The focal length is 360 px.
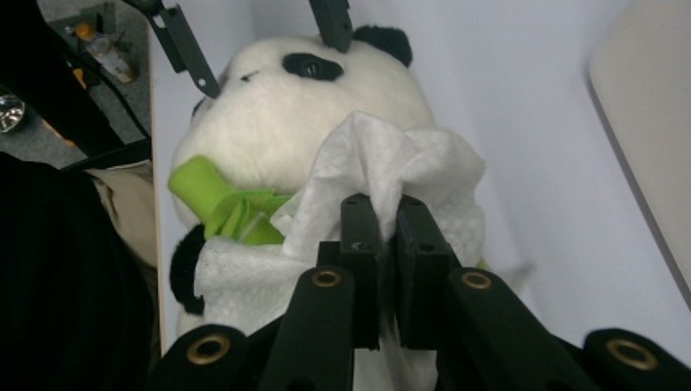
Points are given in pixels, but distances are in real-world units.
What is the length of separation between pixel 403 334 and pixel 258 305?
3.9cm

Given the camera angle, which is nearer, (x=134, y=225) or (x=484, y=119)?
(x=484, y=119)

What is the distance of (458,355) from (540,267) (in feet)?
0.603

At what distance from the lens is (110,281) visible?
0.999ft

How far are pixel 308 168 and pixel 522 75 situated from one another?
8.32 inches

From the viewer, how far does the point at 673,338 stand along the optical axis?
0.656ft

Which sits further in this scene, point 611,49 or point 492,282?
point 611,49

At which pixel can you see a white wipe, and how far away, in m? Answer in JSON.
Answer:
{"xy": [383, 166], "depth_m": 0.094}

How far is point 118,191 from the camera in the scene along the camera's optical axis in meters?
0.352

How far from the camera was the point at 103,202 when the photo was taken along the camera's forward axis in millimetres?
348

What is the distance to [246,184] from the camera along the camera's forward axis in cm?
13.8

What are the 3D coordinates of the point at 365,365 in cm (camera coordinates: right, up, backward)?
(0.5, -3.9, -8.0)

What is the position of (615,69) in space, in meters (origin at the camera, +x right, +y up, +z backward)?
(0.172, 0.081, -0.224)

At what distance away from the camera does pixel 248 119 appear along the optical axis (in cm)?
13.9

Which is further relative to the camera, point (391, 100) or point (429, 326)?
point (391, 100)

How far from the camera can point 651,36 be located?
194 millimetres

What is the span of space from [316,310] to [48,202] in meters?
0.352

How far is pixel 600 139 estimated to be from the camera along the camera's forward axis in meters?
0.242
